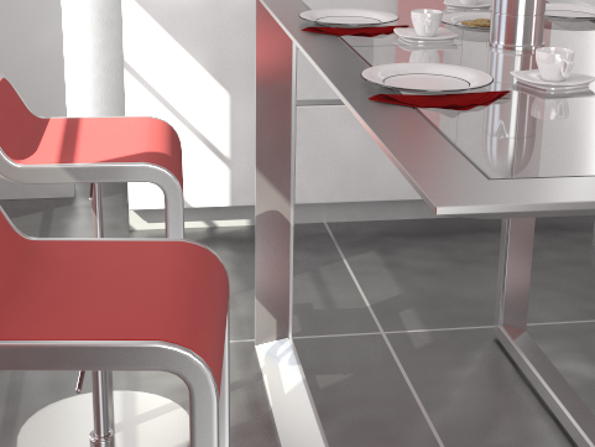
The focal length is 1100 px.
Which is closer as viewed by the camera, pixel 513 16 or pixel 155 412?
pixel 513 16

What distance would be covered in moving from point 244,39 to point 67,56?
0.95 metres

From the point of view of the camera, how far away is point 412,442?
2.65m

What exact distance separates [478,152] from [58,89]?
10.1 feet

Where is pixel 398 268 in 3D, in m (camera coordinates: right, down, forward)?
(0.34, 0.15, 3.70)

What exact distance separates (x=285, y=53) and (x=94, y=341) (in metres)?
1.48

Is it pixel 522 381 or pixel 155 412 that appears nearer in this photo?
pixel 155 412

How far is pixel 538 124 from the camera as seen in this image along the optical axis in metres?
1.55

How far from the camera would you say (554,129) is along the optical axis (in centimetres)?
152

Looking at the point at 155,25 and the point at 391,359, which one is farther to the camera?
the point at 155,25

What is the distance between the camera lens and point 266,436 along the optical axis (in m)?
2.67

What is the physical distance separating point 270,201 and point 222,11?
1053mm

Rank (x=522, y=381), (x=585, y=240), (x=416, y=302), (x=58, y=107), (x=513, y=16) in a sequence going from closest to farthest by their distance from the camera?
(x=513, y=16), (x=522, y=381), (x=416, y=302), (x=585, y=240), (x=58, y=107)

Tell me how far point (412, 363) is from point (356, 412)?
32 cm

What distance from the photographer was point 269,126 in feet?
9.45

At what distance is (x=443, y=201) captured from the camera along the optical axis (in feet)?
4.00

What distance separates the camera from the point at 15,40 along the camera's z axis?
413 centimetres

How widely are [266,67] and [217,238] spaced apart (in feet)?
4.01

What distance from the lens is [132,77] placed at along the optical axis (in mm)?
3775

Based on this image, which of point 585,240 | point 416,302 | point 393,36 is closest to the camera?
point 393,36

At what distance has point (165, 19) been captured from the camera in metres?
3.72

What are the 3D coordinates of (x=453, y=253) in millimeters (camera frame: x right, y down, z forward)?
(546, 103, 3837)

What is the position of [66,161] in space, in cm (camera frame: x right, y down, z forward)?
(-47, -13, 224)
